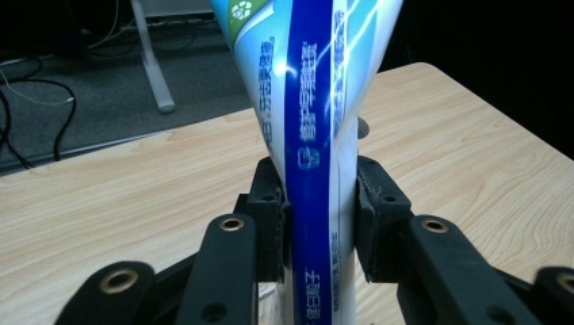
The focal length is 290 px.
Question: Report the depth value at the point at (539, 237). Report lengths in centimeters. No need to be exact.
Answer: 31

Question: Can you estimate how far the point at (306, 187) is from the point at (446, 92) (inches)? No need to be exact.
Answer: 19

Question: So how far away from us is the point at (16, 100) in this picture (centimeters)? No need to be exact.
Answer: 124

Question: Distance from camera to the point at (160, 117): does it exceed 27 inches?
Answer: Yes

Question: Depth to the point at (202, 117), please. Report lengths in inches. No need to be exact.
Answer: 52

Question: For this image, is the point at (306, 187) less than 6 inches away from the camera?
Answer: Yes

